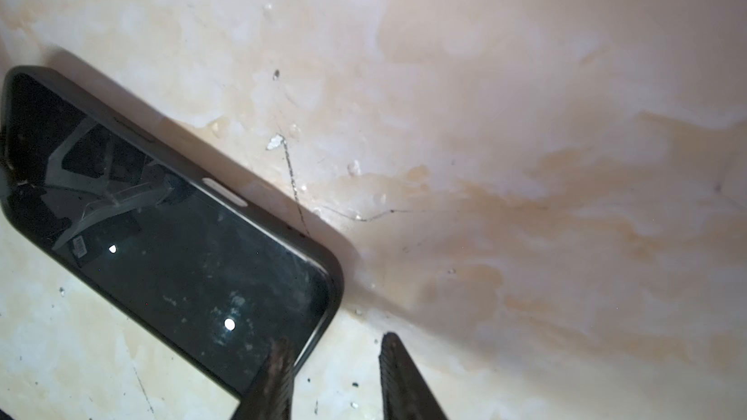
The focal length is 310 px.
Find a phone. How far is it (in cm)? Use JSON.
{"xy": [207, 269], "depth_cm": 11.5}
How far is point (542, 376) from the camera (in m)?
0.098
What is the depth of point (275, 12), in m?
0.097
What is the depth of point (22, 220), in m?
0.136
